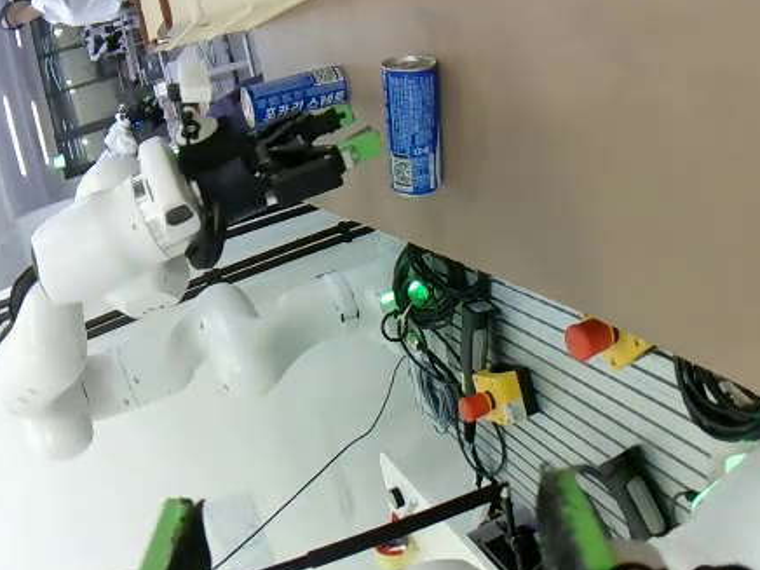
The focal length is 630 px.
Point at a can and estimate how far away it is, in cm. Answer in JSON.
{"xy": [412, 105], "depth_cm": 56.5}
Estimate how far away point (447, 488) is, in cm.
123.6
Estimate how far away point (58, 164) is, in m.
6.90
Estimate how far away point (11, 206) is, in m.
5.16
